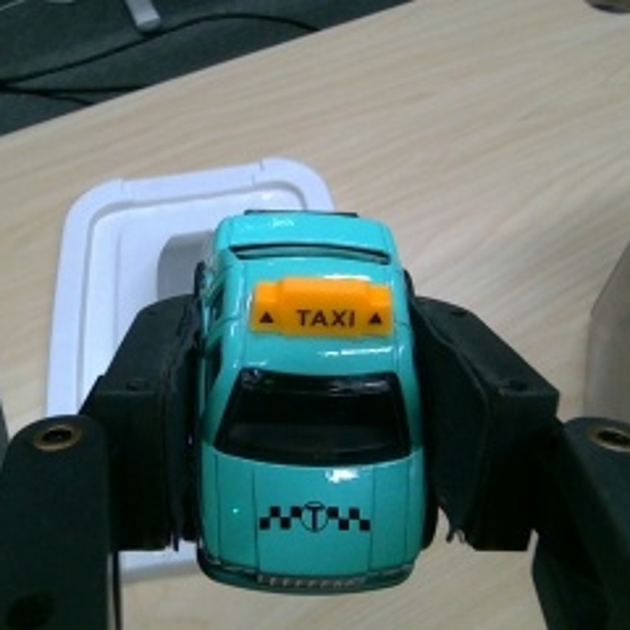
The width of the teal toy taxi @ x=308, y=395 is 3.4 centimeters.
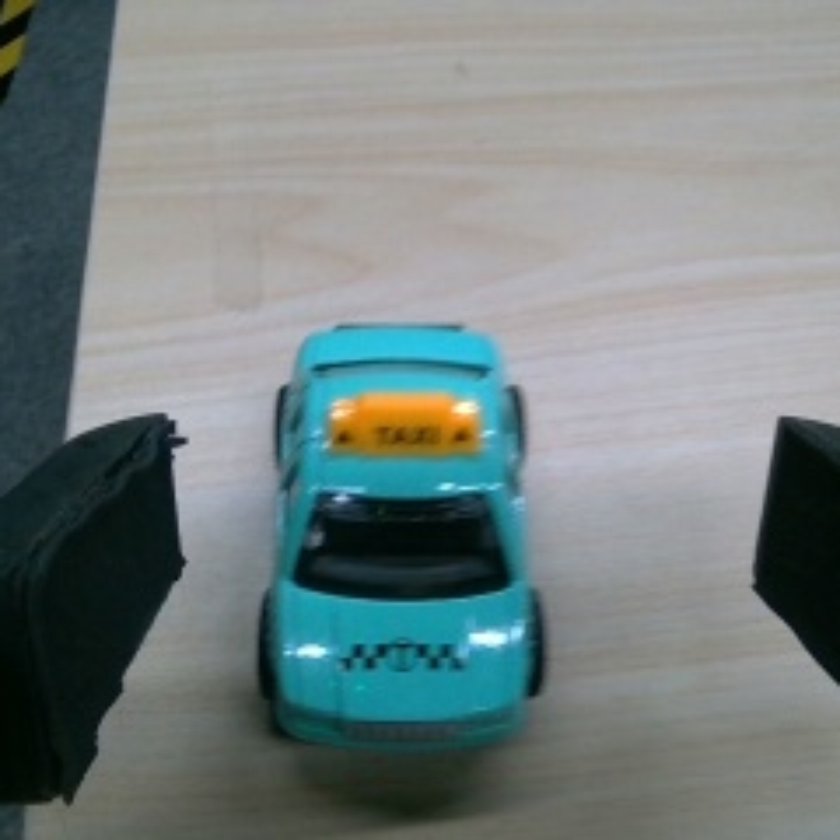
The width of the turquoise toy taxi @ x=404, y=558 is 3.3 centimeters.
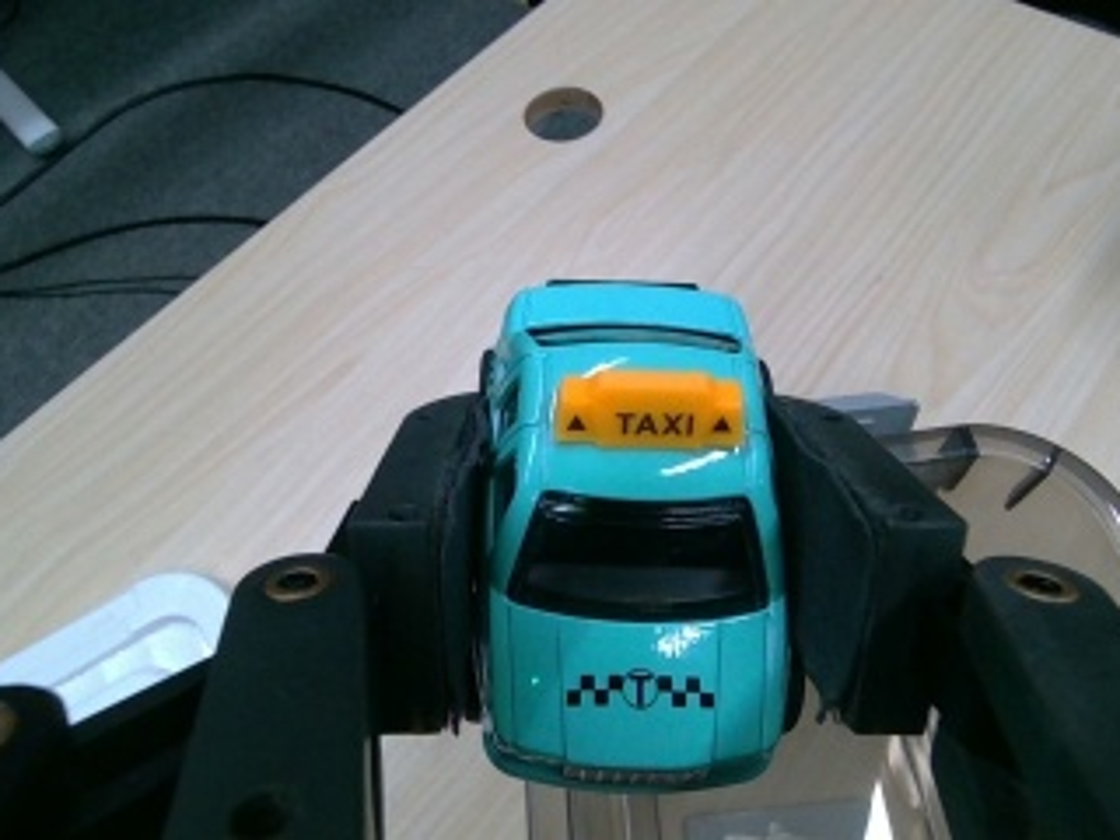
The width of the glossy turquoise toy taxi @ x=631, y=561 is 3.4 centimeters.
